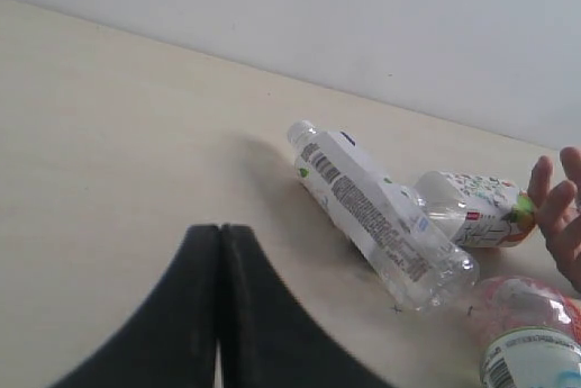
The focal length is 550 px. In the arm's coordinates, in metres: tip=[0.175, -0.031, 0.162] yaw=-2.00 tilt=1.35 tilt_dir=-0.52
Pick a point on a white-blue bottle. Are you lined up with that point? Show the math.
White-blue bottle: at (379, 216)
Going straight down, the gripper lands: below the picture
Gap right in the picture ≈ 0.194 m
Gap up in the picture ≈ 0.239 m
Picture right, in the arm's axes = (cos(yaw), sin(yaw)) = (cos(-2.00), sin(-2.00)) = (-0.416, -0.909)
Picture up, in the arm's axes = (-sin(yaw), cos(yaw)) = (0.909, -0.416)
Move = gap right × picture right + gap up × picture up = 0.194 × (-0.416, -0.909) + 0.239 × (0.909, -0.416) = (0.137, -0.276) m
New position = tip + move = (0.175, -0.031) + (0.137, -0.276) = (0.312, -0.307) m
Length of the move = √(0.137² + (-0.276)²) = 0.308 m
Lined up (within 0.02 m)? 0.308 ≥ 0.02, so no
